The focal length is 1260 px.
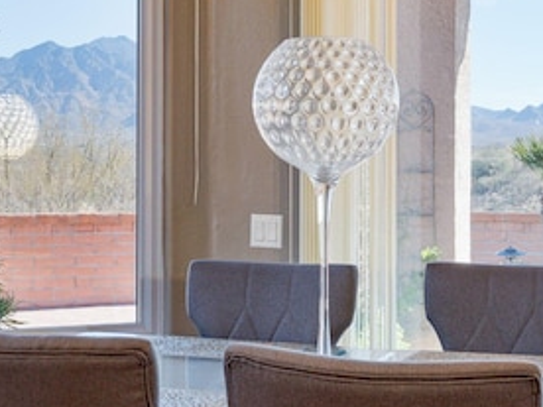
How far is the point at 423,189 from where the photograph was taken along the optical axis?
386cm

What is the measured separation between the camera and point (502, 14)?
3.76 m

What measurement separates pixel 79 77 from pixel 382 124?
1.70m

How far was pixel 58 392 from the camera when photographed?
1.87m

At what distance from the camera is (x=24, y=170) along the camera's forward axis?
12.6 feet

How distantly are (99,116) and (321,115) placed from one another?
67.3 inches

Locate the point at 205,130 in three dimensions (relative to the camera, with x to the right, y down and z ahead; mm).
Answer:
(-208, -230, 3971)

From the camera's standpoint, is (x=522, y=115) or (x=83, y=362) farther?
(x=522, y=115)

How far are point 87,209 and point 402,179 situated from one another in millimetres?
980

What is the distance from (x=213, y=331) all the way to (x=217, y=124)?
0.95m

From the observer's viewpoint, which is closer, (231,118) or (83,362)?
(83,362)

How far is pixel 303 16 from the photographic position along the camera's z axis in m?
3.85

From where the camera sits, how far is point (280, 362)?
1745 millimetres

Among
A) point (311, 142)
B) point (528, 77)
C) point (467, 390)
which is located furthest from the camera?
point (528, 77)

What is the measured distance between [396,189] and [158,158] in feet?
2.47

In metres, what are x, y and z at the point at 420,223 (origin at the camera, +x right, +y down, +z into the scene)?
(0.46, 0.06, 3.87)

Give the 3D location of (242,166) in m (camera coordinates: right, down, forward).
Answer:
(-0.09, -0.12, 3.94)

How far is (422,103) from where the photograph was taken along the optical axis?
12.7 ft

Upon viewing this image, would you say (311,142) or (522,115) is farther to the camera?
(522,115)

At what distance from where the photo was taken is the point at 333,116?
2354 mm

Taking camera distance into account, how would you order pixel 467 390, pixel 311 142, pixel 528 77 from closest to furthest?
pixel 467 390
pixel 311 142
pixel 528 77

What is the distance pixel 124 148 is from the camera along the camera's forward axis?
397cm

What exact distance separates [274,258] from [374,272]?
1.04 feet
